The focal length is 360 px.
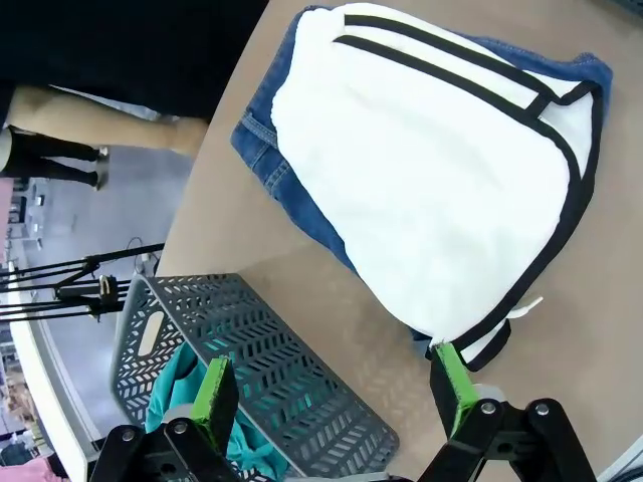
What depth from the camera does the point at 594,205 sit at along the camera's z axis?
222 millimetres

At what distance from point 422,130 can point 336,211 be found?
9.5cm

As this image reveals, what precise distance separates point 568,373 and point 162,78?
0.61 m

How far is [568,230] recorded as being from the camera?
20.4cm

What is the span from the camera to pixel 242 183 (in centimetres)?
41.3

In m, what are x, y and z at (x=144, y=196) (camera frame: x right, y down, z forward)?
(-1.080, -0.286, 2.036)

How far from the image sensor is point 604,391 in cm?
21.6

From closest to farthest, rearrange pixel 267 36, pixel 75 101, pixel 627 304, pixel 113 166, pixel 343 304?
pixel 627 304
pixel 343 304
pixel 267 36
pixel 75 101
pixel 113 166

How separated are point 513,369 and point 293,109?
0.29 meters

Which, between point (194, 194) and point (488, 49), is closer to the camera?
point (488, 49)

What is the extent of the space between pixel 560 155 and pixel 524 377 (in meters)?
0.18

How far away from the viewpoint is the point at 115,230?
2279 mm

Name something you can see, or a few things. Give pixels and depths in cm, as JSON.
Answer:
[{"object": "mid-blue denim shorts", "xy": [263, 160], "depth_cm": 34.5}]

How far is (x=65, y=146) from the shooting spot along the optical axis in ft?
6.89

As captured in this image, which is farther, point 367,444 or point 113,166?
point 113,166

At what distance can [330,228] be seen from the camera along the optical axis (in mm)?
322

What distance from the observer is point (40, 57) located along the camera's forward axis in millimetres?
320

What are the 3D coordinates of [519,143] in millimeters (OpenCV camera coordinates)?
(133, -66, 210)
